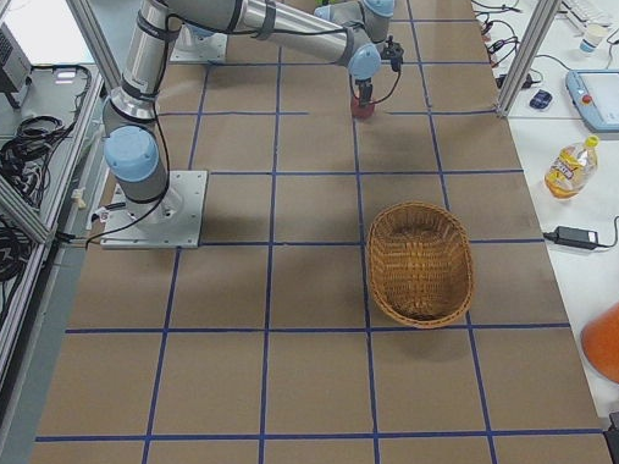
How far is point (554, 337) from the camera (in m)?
1.05
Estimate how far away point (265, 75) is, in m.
1.51
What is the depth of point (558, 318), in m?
1.06
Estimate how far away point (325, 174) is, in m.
1.30
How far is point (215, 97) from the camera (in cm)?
145.5
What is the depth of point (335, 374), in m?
1.01
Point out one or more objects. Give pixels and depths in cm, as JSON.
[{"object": "paper cup", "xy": [589, 43], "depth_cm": 165.2}, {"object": "dark checkered pouch", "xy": [541, 99], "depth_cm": 151.8}, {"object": "aluminium frame post", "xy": [551, 3], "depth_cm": 110.0}, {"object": "orange juice bottle", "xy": [573, 169], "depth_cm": 126.0}, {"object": "black power adapter", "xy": [582, 237], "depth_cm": 125.5}]
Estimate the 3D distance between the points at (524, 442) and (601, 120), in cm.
110.1
